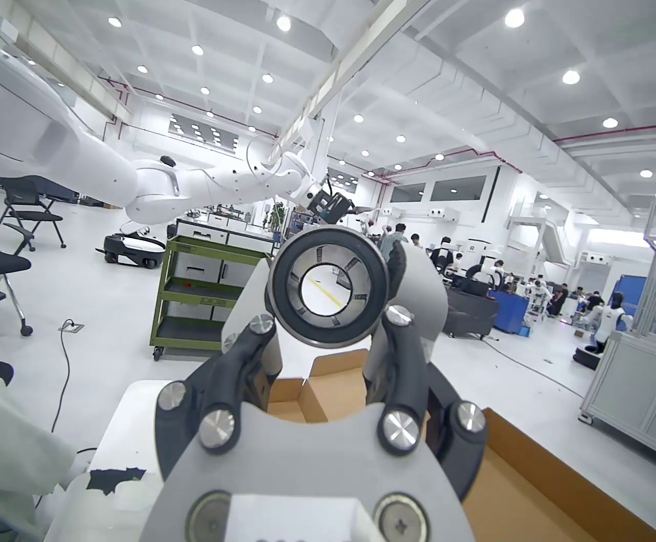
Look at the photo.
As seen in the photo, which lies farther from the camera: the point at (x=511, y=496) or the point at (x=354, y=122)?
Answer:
point at (x=354, y=122)
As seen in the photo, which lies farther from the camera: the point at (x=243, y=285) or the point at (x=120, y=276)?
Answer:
point at (x=120, y=276)
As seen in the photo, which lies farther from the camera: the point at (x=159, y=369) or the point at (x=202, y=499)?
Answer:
point at (x=159, y=369)
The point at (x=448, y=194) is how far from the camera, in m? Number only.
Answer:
6.55
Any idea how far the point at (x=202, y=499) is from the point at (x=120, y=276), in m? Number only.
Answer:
3.17
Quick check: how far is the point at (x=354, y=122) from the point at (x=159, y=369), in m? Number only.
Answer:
6.12
